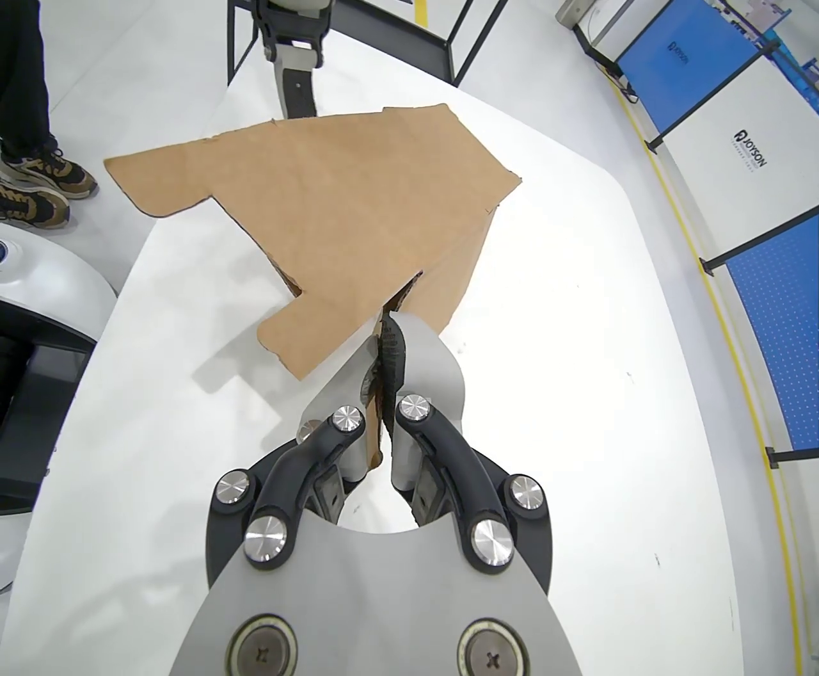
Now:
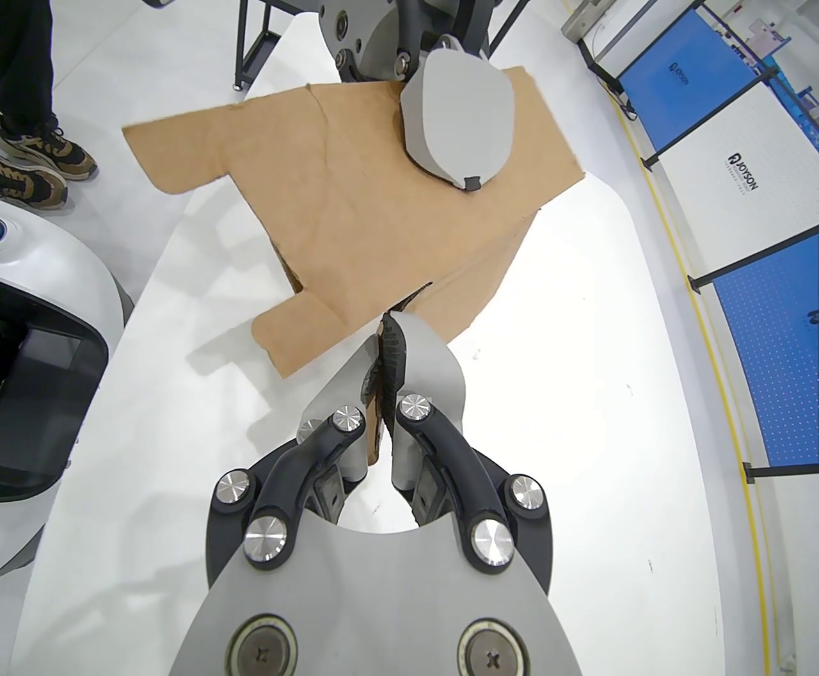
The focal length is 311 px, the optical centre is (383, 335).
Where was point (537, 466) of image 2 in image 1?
[531, 461]
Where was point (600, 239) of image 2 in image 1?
[595, 225]
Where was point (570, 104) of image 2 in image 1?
[568, 90]
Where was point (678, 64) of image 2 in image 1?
[677, 44]
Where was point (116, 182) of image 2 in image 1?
[115, 198]
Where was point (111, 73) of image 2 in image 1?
[106, 91]
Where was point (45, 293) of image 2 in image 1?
[47, 310]
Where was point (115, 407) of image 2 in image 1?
[91, 417]
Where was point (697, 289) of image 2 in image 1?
[710, 271]
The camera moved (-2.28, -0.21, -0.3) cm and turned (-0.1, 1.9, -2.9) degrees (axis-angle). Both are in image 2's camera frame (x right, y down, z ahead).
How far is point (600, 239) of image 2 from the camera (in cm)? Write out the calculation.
Same point in image 1: (595, 225)
Lens distortion: too large to triangulate
Estimated depth: about 42.4 cm
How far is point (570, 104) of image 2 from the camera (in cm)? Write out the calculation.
Same point in image 1: (568, 90)
Lens distortion: too large to triangulate
Estimated depth: about 225.9 cm
